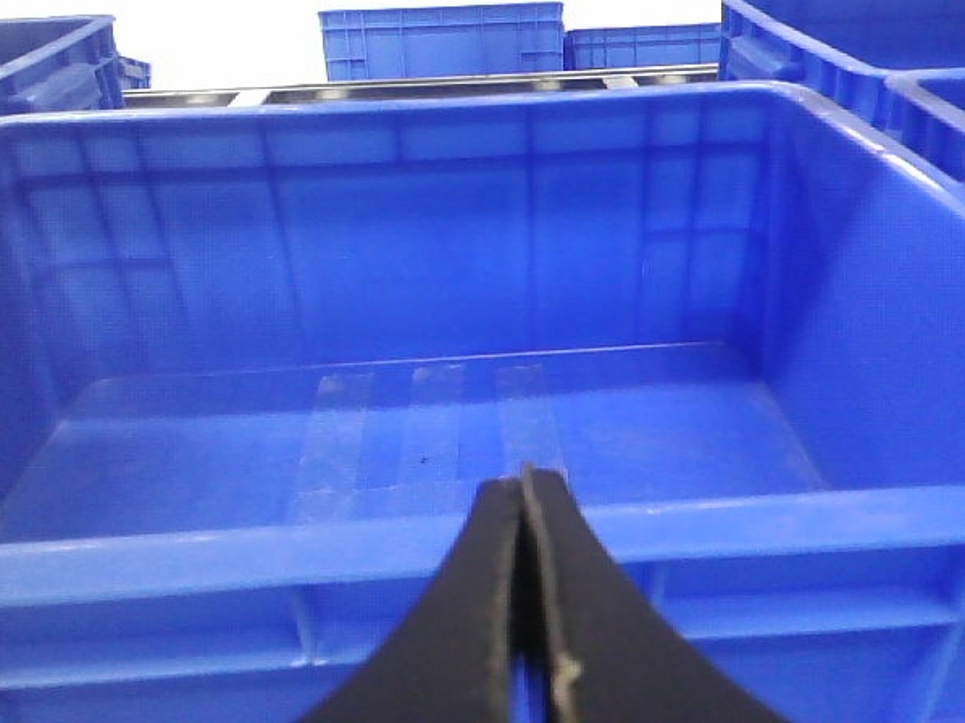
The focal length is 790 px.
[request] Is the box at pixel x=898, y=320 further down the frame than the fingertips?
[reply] no
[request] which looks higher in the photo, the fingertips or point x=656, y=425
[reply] point x=656, y=425
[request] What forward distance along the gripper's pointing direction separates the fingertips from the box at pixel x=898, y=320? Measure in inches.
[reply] approximately 7.6 inches
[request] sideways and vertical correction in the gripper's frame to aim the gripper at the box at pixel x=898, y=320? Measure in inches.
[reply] right: 6.0 inches, down: 1.6 inches
